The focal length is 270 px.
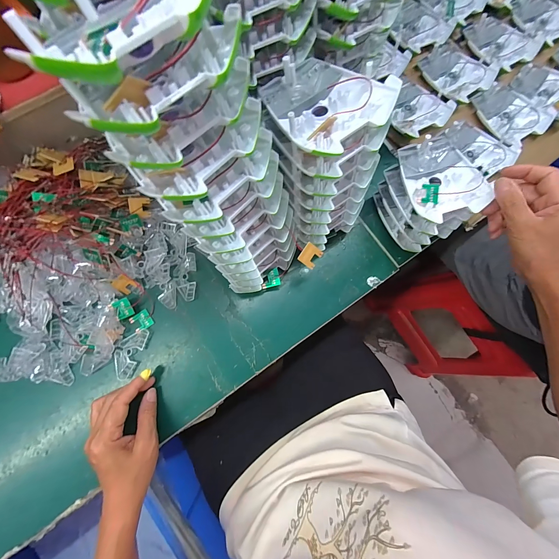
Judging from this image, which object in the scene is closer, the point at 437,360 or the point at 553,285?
the point at 553,285

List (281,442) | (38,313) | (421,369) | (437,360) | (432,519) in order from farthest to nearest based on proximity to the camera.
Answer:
(421,369)
(437,360)
(281,442)
(38,313)
(432,519)

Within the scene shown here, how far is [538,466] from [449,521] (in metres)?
0.111

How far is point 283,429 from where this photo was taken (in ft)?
1.643

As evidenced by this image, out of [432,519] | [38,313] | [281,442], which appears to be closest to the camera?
[432,519]

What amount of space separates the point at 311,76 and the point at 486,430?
1.389m

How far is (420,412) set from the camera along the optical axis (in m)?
1.067

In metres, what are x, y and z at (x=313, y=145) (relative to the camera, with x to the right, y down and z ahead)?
(0.029, -0.114, 0.231)

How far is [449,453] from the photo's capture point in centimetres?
102.7

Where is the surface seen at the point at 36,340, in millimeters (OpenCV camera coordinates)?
(-312, 79, 347)

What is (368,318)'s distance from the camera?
1125 mm

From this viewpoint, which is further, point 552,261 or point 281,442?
point 281,442

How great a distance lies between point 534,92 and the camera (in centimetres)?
46.1

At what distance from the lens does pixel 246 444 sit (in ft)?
1.549

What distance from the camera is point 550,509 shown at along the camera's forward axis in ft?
0.685

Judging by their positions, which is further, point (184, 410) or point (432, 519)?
point (184, 410)

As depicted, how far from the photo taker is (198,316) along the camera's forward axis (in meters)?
0.375

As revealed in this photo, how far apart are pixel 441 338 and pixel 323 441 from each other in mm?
970

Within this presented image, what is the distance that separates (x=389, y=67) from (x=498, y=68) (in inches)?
6.78

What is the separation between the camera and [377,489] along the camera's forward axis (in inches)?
10.46

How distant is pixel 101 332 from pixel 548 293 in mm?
522

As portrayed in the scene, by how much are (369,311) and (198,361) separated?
89.8cm

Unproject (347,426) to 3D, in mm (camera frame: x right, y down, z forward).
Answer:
(103, 222, 408)
